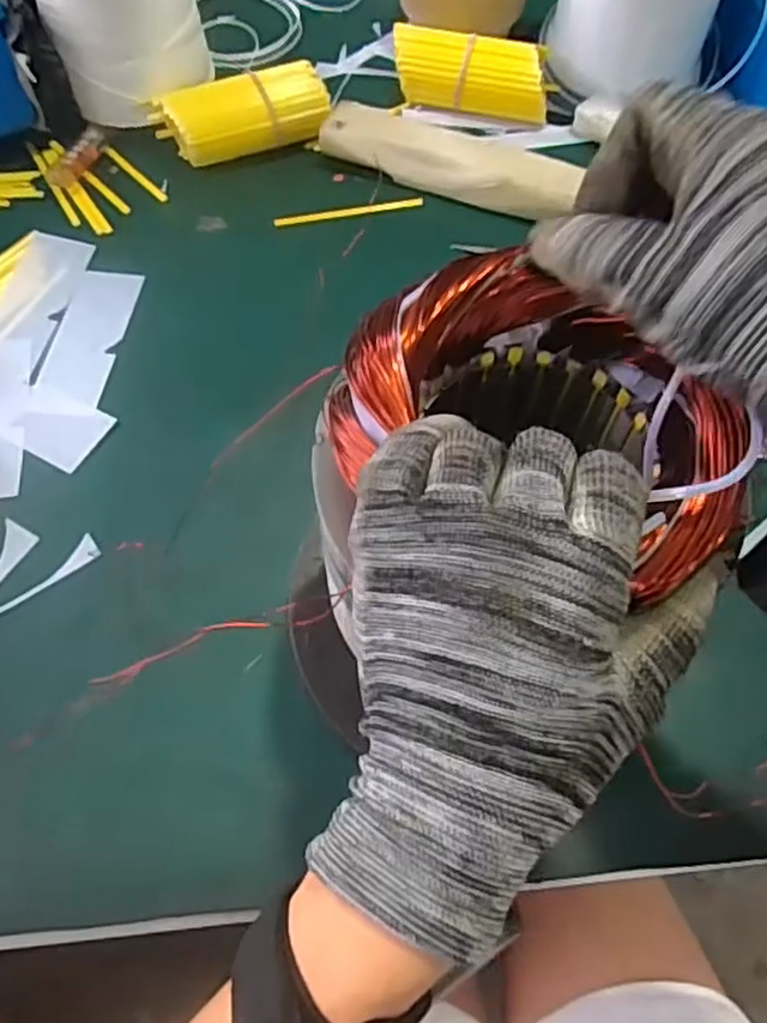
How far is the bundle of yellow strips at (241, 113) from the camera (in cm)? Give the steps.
Opposite edges: (171, 133), (329, 93)
True size ≈ 12.1 cm
Size in the image = √((329 − 171)² + (133 − 93)²) = 163 px
Focal length ≈ 760 px
Distance from the camera = focal length × true size / size in the image = 760 × 12.1 / 163 = 56.4 cm
